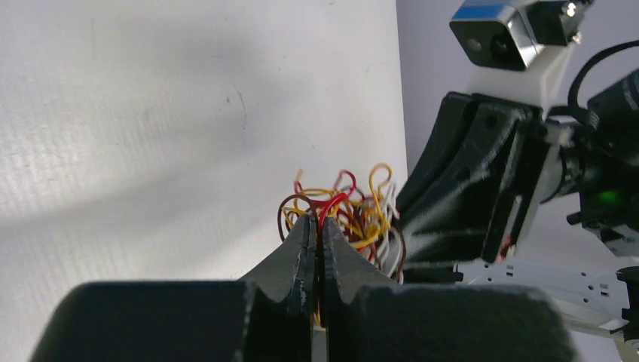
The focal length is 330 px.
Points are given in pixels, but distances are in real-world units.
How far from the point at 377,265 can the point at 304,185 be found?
0.682 ft

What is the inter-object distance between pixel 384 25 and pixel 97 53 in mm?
530

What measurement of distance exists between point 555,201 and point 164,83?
77.9 centimetres

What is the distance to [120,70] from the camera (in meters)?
0.21

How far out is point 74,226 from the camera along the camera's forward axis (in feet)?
0.61

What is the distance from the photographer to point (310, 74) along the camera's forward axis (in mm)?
395

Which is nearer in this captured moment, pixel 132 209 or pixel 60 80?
pixel 60 80

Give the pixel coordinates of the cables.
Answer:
(354,212)

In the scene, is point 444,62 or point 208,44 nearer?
point 208,44

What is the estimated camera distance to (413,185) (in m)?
0.21

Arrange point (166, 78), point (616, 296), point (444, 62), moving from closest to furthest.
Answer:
1. point (166, 78)
2. point (616, 296)
3. point (444, 62)

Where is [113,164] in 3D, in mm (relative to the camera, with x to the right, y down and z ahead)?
(-133, -13, 204)

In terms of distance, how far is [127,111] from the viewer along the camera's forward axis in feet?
0.69

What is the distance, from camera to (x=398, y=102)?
683mm

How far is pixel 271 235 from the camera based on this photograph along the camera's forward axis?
0.34 m

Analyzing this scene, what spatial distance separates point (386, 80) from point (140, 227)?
520 mm

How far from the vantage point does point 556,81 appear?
0.18 metres

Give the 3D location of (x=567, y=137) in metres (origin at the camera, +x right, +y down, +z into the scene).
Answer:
(0.139, -0.027, 0.182)
